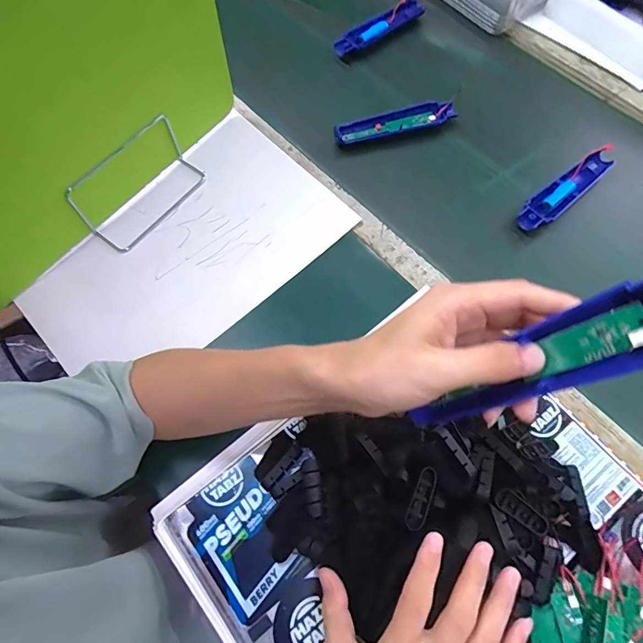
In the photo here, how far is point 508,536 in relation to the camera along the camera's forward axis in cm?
35.0

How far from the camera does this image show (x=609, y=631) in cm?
33.8

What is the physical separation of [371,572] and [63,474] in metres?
0.244

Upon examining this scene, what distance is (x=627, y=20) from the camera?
2.130 ft

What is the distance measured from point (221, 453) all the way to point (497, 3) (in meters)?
0.749

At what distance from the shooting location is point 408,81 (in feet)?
2.488

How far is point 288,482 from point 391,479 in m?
0.103

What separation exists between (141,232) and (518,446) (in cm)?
48.3

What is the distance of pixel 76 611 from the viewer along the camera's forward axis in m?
0.279

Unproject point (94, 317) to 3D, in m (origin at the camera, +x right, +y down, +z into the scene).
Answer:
(-0.269, -0.004, 0.507)

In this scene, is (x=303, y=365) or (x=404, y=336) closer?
(x=404, y=336)

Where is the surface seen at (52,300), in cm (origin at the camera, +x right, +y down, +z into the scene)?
(-31.1, -2.4, 49.3)

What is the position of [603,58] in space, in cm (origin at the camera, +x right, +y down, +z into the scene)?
(42.6, -39.8, 64.7)

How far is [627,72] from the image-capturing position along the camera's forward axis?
0.632m

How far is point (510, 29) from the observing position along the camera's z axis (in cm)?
67.6

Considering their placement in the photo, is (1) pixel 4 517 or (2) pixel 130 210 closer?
(1) pixel 4 517

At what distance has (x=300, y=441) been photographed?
412 mm

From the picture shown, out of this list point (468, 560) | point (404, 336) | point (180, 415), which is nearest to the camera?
point (404, 336)

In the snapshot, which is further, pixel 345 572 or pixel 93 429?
pixel 345 572

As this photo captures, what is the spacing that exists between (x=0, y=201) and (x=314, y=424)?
12.00 inches

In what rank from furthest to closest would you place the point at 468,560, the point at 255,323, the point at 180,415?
the point at 255,323 > the point at 180,415 > the point at 468,560

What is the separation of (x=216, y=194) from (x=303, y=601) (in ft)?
1.515

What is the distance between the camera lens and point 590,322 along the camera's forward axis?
22.3 cm
